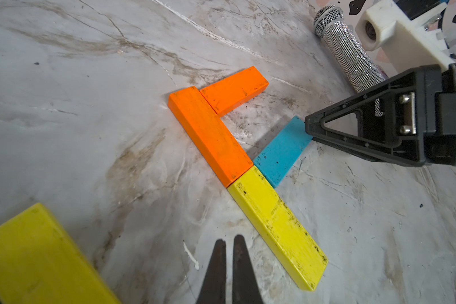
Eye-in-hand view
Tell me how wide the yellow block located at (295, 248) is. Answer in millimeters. I'd put it at 31mm.
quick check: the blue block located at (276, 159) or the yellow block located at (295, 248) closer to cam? Should be the yellow block.
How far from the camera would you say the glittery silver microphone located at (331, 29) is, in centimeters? 34.6cm from the camera.
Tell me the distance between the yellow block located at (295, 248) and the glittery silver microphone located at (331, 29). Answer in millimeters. 362mm
